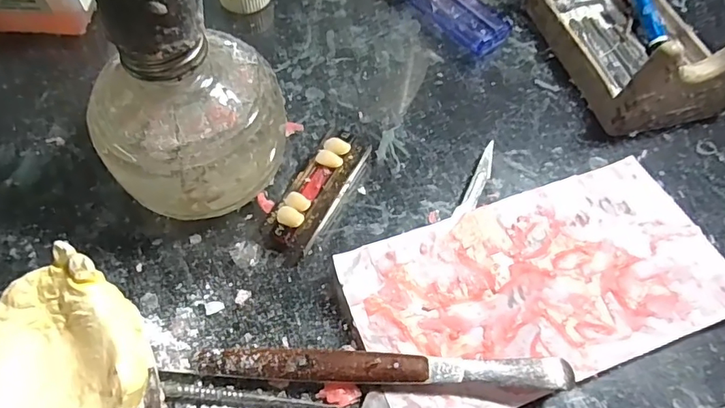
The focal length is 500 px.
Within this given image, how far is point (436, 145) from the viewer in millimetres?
239

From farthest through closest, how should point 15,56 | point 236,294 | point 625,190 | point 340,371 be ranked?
1. point 15,56
2. point 625,190
3. point 236,294
4. point 340,371

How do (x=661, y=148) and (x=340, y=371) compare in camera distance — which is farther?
(x=661, y=148)

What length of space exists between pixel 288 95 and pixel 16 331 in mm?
155

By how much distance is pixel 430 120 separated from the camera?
0.24 m

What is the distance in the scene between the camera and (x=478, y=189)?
224mm

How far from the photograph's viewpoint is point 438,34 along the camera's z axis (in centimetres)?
27.5

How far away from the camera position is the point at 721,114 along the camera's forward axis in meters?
0.25

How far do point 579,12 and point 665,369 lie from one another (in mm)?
180

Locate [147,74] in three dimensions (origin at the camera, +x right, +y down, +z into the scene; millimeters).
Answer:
(-74, -44, 167)

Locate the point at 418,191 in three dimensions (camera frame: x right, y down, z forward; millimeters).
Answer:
(24, -5, 225)

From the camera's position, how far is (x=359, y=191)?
8.70 inches

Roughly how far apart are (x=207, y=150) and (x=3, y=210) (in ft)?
0.35

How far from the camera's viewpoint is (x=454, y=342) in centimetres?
18.8

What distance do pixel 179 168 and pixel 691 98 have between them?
0.22m

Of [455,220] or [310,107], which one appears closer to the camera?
[455,220]

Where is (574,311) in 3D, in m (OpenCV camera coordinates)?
(0.080, 0.041, 0.197)

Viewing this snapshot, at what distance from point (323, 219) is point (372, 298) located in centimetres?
4.0

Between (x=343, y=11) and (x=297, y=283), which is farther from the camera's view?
(x=343, y=11)

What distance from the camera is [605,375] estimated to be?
0.19 metres

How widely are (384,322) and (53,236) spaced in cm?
14.3

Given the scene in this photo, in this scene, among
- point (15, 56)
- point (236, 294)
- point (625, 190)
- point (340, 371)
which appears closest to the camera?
point (340, 371)

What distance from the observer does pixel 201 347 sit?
0.18m
